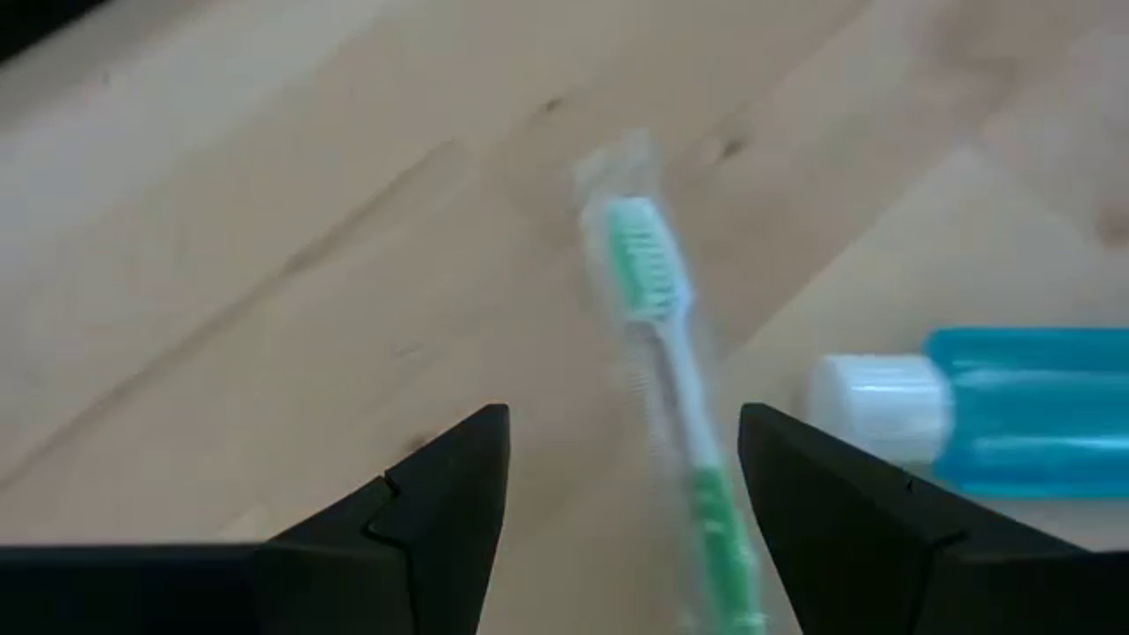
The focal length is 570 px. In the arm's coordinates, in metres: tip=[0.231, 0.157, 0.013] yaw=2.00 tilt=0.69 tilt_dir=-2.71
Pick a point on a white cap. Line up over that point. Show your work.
White cap: at (879, 404)
Going straight down, the gripper lands at: (613, 439)
Error right in the image ≈ 0.051 m
Error up in the image ≈ 0.004 m
Image right, in the arm's axes = (cos(yaw), sin(yaw)) = (cos(2.00), sin(2.00)) = (-0.416, 0.909)
Image up, in the arm's axes = (-sin(yaw), cos(yaw)) = (-0.909, -0.416)
Move = error right * image right + error up * image up = 0.051 * (-0.416, 0.909) + 0.004 * (-0.909, -0.416) = (-0.025, 0.045) m
Target = tip + move = (0.231, 0.157) + (-0.025, 0.045) = (0.206, 0.202) m
Distance to move = sqrt((-0.025)^2 + 0.045^2) = 0.051 m
Lined up already (within 0.02 m)? 0.051 >= 0.02, so no
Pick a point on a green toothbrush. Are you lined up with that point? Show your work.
Green toothbrush: at (644, 258)
Going straight down, the gripper lands at: (613, 439)
Error right in the image ≈ 0.008 m
Error up in the image ≈ 0.044 m
Image right, in the arm's axes = (cos(yaw), sin(yaw)) = (cos(2.00), sin(2.00)) = (-0.416, 0.909)
Image up, in the arm's axes = (-sin(yaw), cos(yaw)) = (-0.909, -0.416)
Move = error right * image right + error up * image up = 0.008 * (-0.416, 0.909) + 0.044 * (-0.909, -0.416) = (-0.043, -0.011) m
Target = tip + move = (0.231, 0.157) + (-0.043, -0.011) = (0.188, 0.146) m
Distance to move = sqrt((-0.043)^2 + (-0.011)^2) = 0.044 m
Lined up (within 0.02 m)? 0.044 >= 0.02, so no
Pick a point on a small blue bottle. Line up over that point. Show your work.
Small blue bottle: at (1001, 408)
Going straight down, the gripper lands at: (613, 439)
Error right in the image ≈ 0.077 m
Error up in the image ≈ 0.003 m
Image right, in the arm's axes = (cos(yaw), sin(yaw)) = (cos(2.00), sin(2.00)) = (-0.416, 0.909)
Image up, in the arm's axes = (-sin(yaw), cos(yaw)) = (-0.909, -0.416)
Move = error right * image right + error up * image up = 0.077 * (-0.416, 0.909) + 0.003 * (-0.909, -0.416) = (-0.035, 0.069) m
Target = tip + move = (0.231, 0.157) + (-0.035, 0.069) = (0.196, 0.226) m
Distance to move = sqrt((-0.035)^2 + 0.069^2) = 0.077 m
Lined up already (within 0.02 m)? 0.077 >= 0.02, so no
